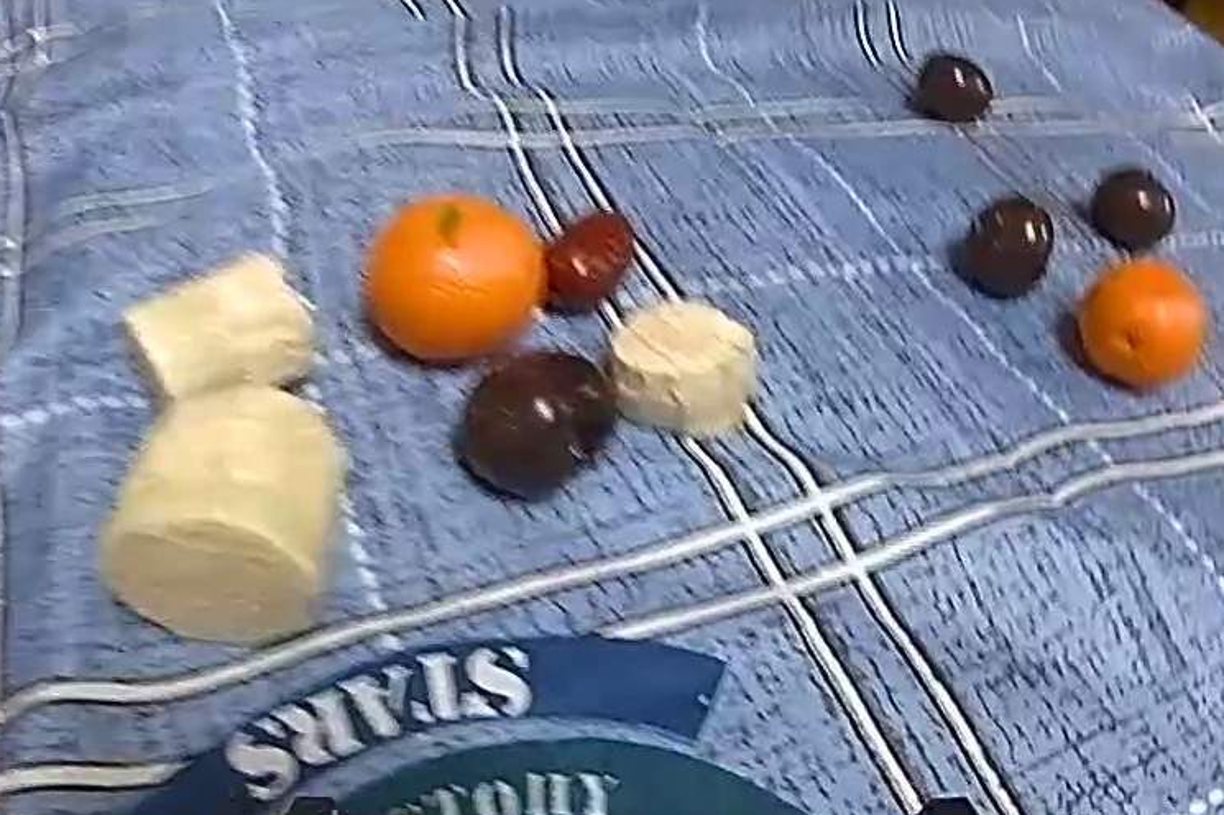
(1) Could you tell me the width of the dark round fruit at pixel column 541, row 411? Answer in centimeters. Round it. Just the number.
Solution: 3
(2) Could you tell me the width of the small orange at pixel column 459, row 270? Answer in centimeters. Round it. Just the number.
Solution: 4
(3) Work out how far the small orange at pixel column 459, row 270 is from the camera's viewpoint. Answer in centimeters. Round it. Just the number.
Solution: 19
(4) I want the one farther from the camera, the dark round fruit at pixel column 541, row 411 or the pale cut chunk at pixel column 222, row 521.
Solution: dark round fruit
